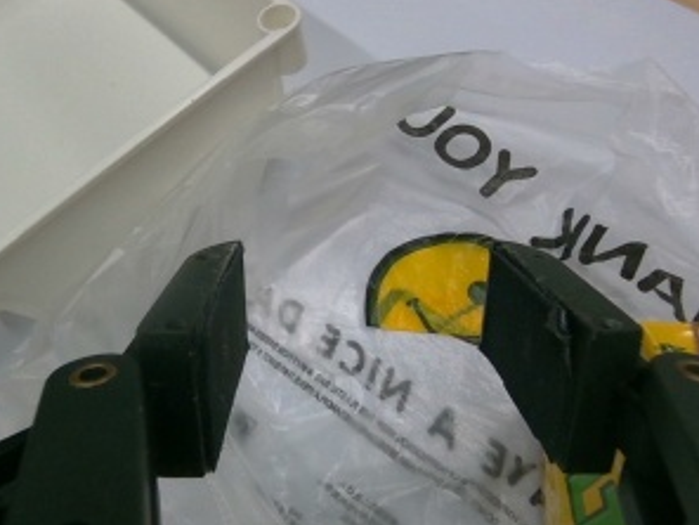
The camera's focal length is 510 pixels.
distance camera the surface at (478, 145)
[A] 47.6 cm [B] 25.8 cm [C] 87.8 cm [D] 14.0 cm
B
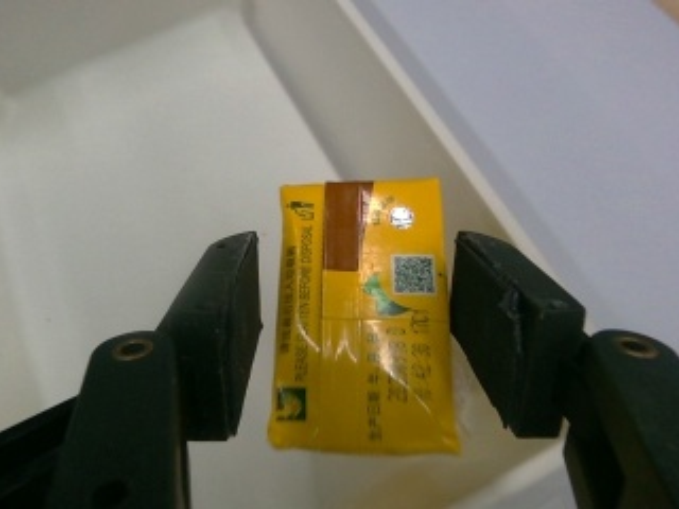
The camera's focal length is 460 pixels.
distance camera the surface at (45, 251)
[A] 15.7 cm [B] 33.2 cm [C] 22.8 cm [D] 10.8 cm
C
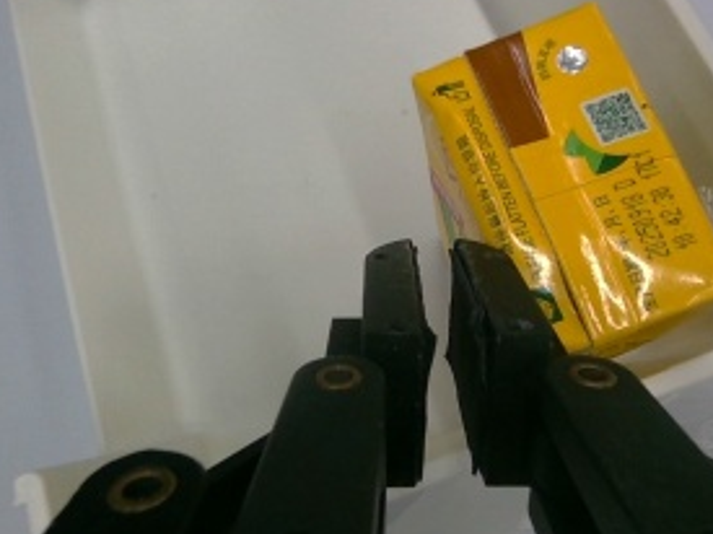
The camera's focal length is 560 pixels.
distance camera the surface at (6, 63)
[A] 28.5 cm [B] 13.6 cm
A
